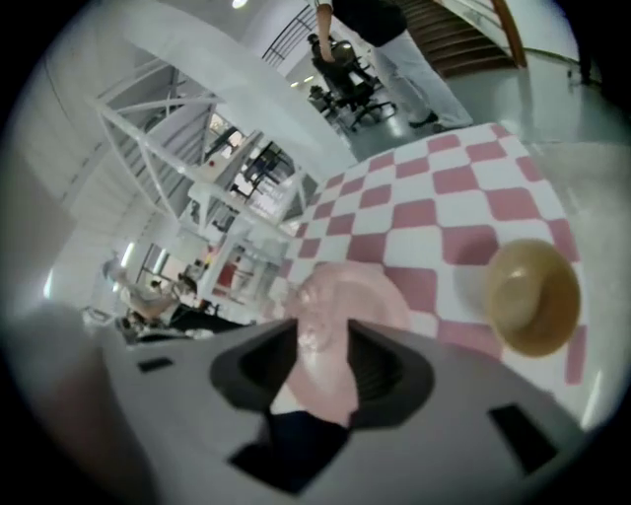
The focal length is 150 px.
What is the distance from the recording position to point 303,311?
292mm

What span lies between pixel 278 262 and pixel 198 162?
1375 mm

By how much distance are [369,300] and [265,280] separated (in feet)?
6.30

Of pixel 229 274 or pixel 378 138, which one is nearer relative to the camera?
pixel 378 138

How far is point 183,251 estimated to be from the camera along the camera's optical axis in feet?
12.14

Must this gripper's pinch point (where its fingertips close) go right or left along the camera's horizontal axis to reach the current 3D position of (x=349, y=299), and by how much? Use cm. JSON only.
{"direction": "right", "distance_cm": 5.7}

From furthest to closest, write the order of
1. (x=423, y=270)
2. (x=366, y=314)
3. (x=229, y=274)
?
(x=229, y=274), (x=366, y=314), (x=423, y=270)

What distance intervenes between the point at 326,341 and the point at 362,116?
7.851 feet

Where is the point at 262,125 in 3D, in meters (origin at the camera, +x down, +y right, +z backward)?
(-0.660, -0.310, -0.634)

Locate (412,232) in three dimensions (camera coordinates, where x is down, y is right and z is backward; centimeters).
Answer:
(-2.7, 15.6, -22.6)

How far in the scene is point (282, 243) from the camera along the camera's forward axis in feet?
5.64

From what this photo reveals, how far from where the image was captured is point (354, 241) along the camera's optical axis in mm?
307

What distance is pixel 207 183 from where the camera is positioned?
20.84 inches

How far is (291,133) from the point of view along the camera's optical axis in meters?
0.66

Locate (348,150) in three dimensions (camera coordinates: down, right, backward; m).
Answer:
(-0.655, 0.189, -0.877)

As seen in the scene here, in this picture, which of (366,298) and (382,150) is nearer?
(366,298)

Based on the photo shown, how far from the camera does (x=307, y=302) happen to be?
29.8 cm

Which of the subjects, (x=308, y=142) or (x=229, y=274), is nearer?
(x=308, y=142)

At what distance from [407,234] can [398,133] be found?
150.8 centimetres

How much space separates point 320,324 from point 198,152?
1.72 metres

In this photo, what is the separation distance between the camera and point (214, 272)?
3.141 ft

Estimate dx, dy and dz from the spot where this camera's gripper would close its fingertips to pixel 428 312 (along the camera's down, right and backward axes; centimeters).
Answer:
(3.0, 14.7, -5.1)

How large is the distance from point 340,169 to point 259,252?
931 mm

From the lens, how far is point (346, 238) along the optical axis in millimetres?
328

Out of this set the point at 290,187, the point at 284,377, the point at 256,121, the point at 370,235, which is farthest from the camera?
the point at 290,187

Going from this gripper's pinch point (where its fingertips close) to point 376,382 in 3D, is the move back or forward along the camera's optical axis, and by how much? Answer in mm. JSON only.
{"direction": "back", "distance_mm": 38}

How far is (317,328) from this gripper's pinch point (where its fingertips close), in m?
0.17
